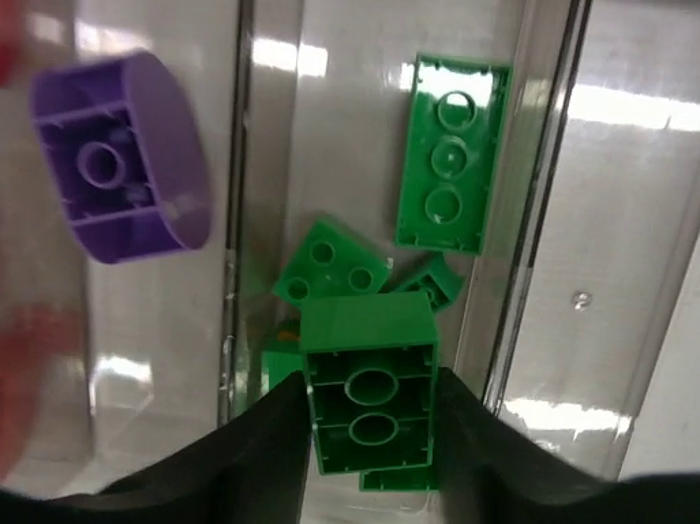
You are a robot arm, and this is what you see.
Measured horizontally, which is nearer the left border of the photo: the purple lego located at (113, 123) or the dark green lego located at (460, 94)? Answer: the purple lego
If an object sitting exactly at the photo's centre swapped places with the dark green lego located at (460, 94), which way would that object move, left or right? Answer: right
